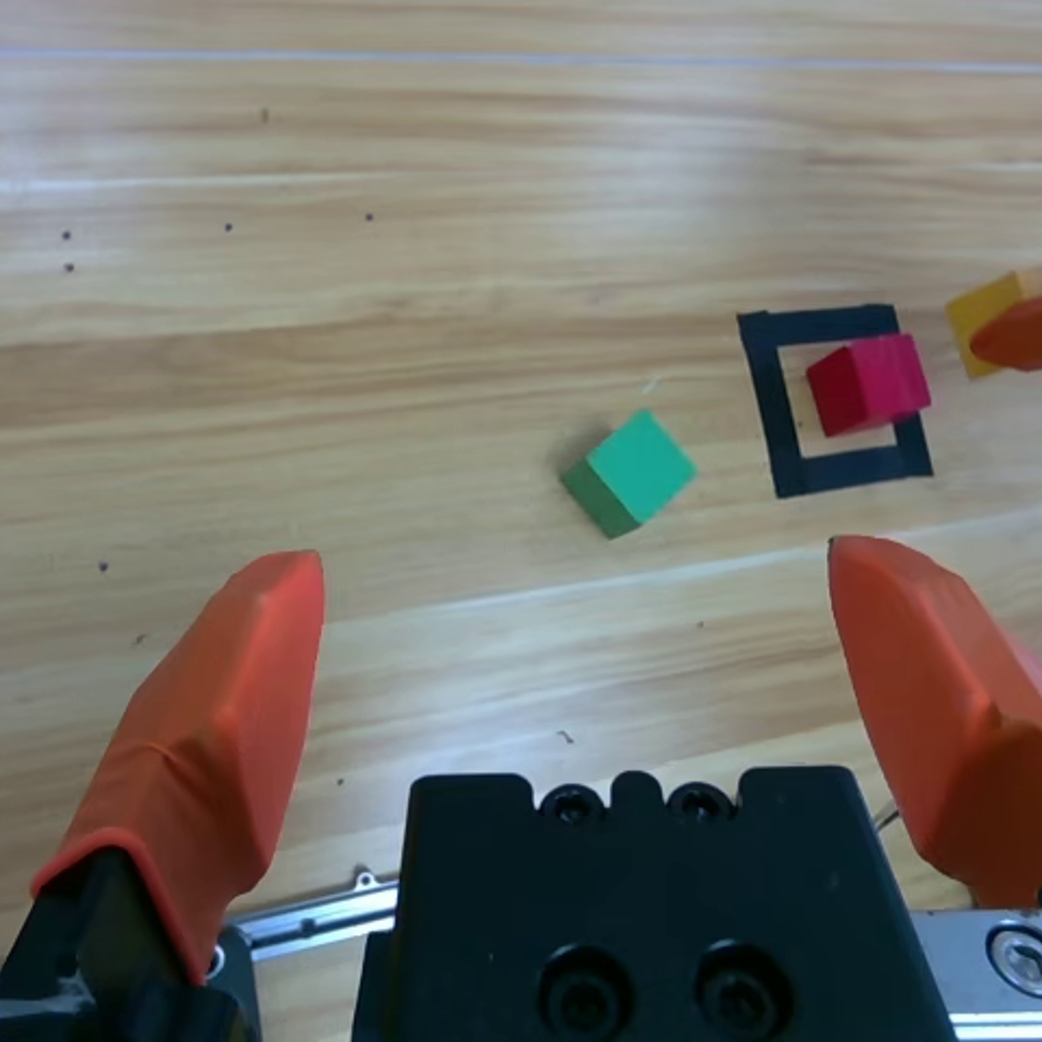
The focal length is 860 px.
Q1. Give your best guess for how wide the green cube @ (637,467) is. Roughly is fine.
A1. 5 cm

